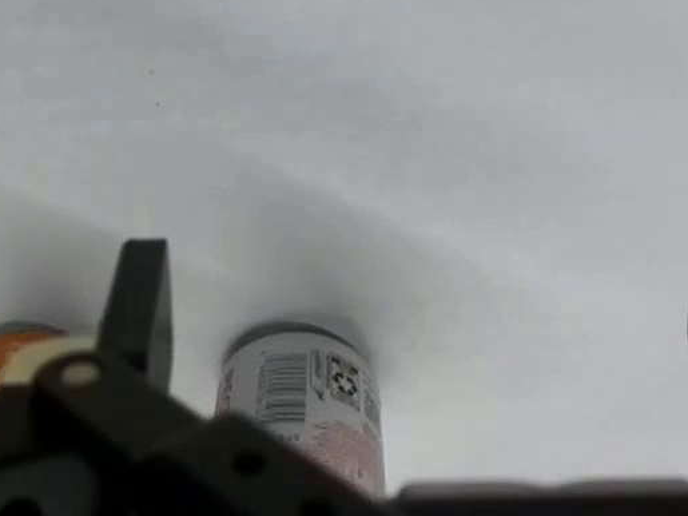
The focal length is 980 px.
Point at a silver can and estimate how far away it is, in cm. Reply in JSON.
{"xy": [297, 382], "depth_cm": 31.1}
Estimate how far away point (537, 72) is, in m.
0.284
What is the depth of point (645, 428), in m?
0.349
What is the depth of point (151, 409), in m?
0.108
